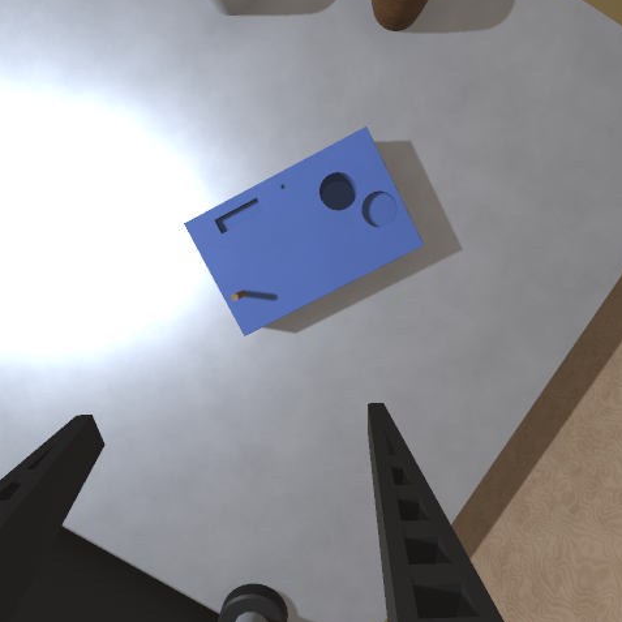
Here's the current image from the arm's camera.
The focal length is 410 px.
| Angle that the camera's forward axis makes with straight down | 9° |
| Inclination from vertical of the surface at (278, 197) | 90° |
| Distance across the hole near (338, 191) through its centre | 4.0 cm |
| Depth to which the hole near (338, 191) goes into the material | 5.2 cm |
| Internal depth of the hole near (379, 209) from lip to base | 1.0 cm |
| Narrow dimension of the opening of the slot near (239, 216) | 1.7 cm |
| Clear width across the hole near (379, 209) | 3.8 cm |
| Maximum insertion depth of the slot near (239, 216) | 0.8 cm |
